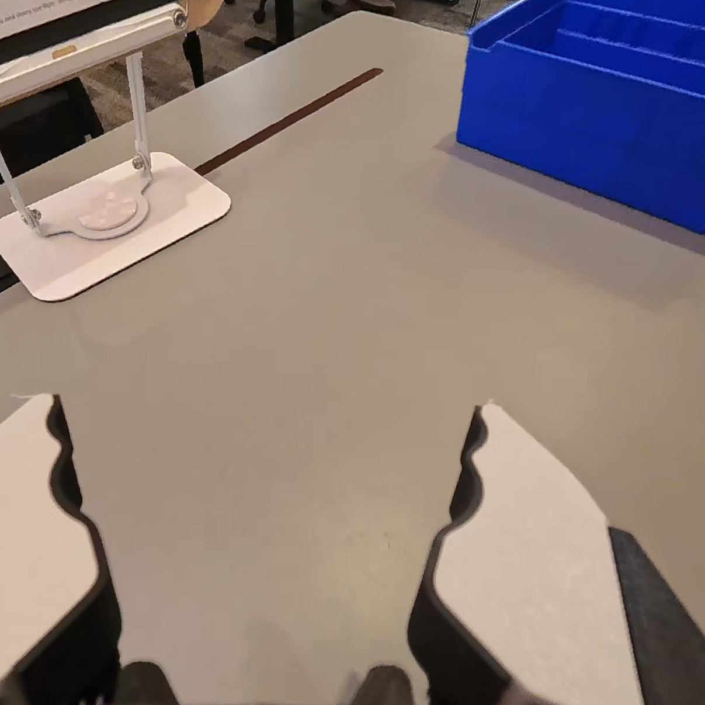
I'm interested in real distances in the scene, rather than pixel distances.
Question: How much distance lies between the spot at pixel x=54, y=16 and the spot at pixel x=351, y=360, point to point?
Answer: around 13.0 in

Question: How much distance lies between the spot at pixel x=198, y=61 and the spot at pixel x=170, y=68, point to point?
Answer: around 63.4 in

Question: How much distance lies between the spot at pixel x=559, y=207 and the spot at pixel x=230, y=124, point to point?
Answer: around 15.7 in

